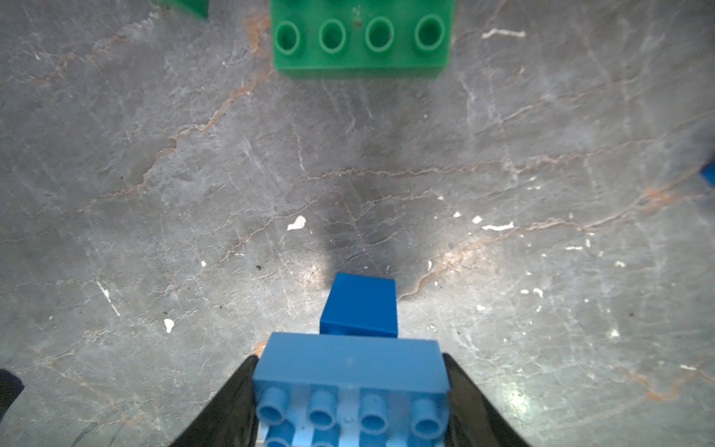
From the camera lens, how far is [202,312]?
0.518ft

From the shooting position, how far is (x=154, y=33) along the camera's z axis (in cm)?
11.5

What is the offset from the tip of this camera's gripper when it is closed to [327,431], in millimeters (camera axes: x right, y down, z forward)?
(-8, 12, -15)

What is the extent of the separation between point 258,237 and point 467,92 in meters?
0.120

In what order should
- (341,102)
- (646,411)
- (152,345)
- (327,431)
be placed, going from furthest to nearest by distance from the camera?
(152,345) > (646,411) > (341,102) > (327,431)

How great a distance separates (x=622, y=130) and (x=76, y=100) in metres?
0.255

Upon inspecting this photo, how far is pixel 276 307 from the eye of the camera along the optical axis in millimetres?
149

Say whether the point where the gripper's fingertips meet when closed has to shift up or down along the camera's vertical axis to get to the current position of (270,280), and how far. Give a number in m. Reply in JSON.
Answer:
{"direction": "up", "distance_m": 0.020}

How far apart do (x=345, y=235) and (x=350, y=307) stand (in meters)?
0.034

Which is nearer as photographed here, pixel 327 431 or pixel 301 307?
pixel 327 431

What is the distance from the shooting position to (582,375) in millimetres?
132

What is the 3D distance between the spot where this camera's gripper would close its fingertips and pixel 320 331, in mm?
19

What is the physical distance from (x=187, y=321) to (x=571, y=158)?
0.223 meters

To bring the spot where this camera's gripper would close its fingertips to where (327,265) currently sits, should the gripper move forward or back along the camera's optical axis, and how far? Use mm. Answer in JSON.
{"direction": "forward", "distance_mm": 41}

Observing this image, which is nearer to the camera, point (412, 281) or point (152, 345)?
point (412, 281)

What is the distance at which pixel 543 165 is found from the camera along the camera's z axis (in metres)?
0.107

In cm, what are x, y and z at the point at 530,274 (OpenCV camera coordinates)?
(8.8, 2.4, 12.1)

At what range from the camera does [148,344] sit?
17.4 centimetres

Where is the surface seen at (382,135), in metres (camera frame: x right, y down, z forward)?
(0.015, -0.037, 0.113)

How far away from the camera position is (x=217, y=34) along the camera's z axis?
111mm

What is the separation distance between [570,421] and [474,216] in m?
0.129

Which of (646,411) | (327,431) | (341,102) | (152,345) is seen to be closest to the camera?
(327,431)

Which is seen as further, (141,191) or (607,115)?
(141,191)

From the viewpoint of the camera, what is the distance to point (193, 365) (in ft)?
0.566

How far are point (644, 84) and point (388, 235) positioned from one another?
0.112 metres

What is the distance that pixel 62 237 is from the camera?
0.517 feet

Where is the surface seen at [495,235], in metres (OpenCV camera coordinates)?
(0.069, 0.006, 0.119)
